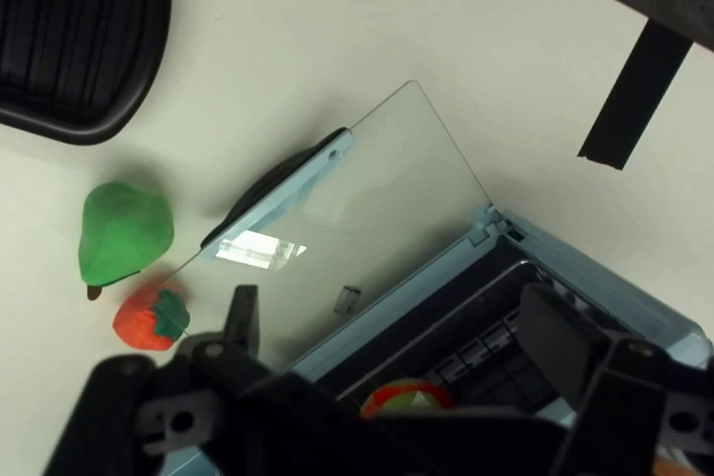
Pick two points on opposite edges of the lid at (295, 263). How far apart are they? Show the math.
Physical size ≈ 26.5 cm
Edge pixels: (207, 331), (454, 144)
Size in pixels = sqrt((454 - 207)^2 + (331 - 144)^2) = 310 px
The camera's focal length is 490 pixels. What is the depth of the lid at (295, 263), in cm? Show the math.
Distance = focal length * physical size / size in pixels = 490 * 26.5 / 310 = 41.9 cm
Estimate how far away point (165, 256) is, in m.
0.399
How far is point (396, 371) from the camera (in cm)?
38.4
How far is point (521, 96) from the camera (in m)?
0.388
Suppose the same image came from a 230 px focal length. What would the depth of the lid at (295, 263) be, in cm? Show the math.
Distance = focal length * physical size / size in pixels = 230 * 26.5 / 310 = 19.7 cm
